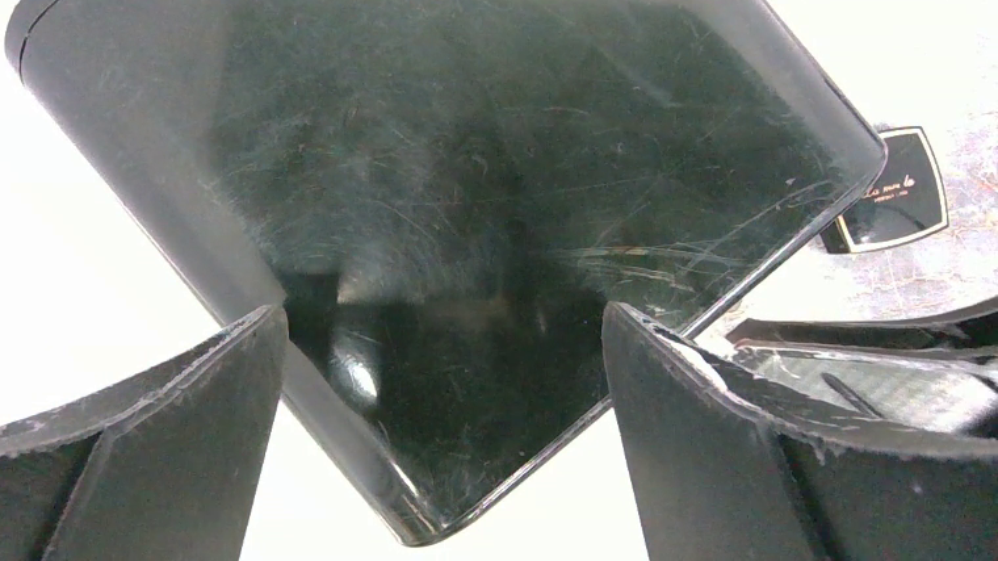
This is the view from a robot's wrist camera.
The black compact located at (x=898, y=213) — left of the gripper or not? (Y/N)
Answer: N.
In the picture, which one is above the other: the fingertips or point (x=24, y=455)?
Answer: The fingertips.
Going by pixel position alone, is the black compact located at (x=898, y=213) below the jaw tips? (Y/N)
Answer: N.
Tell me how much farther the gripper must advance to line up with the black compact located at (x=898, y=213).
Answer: About 13.7 cm.
